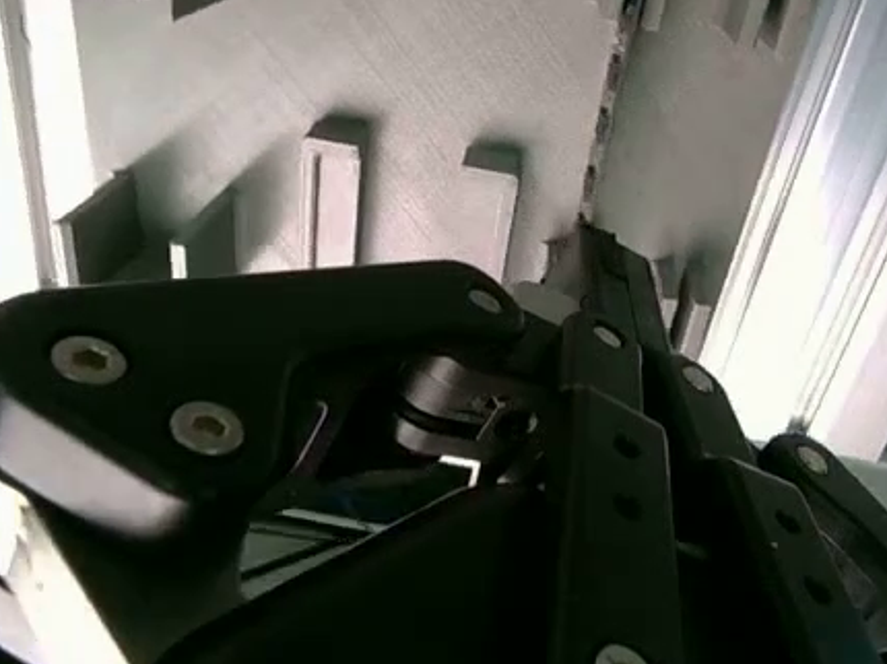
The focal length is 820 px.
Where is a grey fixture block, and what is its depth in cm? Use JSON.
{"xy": [333, 153], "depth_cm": 24.0}
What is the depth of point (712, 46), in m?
0.230
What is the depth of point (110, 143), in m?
0.253
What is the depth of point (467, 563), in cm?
7.9
